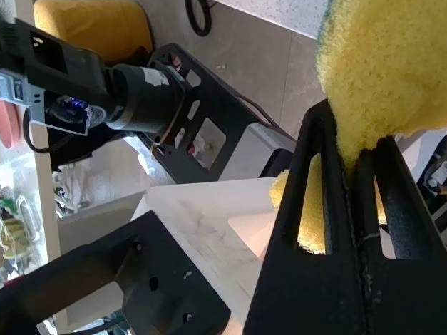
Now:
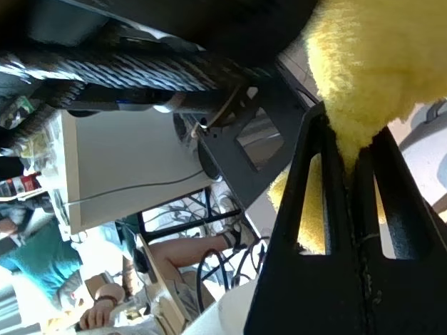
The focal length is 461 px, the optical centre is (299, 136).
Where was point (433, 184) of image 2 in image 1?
hidden
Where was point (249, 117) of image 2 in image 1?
[198, 128]
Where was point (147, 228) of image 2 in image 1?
hidden
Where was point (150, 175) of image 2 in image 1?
hidden
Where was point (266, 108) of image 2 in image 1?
[212, 118]
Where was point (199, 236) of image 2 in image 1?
hidden
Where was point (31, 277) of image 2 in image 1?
out of view
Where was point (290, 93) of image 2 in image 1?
[227, 98]
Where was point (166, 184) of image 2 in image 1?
hidden
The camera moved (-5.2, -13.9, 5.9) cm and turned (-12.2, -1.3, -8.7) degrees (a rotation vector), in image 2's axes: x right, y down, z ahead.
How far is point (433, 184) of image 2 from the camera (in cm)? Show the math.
Match in image 1: hidden, so can't triangulate
Estimated depth ≈ 116.0 cm
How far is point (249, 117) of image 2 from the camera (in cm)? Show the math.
Match in image 1: (198, 128)
Lens distortion: small
Corrected for the turn = (198, 128) rotated by (12.2, 1.3, 8.7) degrees = (216, 14)
Disparity in y = 14 - 117 = -103 px
Pixels from centre = 14 - 136 = -122 px
Depth = (focal length * move down - pixels from centre * move ahead) / disparity = (461 * (-13.9) - (-122) * 5.9) / (-103) = (-6407.9 - (-719.8)) / (-103) = -5688.1 / (-103) = 55.2 cm
